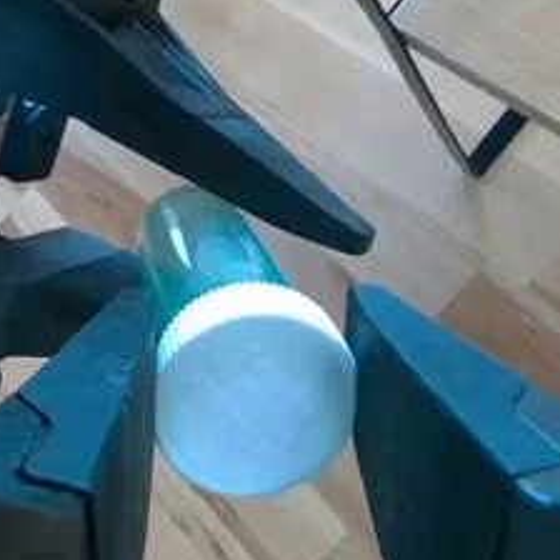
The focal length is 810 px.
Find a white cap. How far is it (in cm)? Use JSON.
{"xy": [256, 361], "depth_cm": 9.4}
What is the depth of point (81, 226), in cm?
49.4
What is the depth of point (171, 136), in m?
0.157
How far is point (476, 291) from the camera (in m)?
0.368
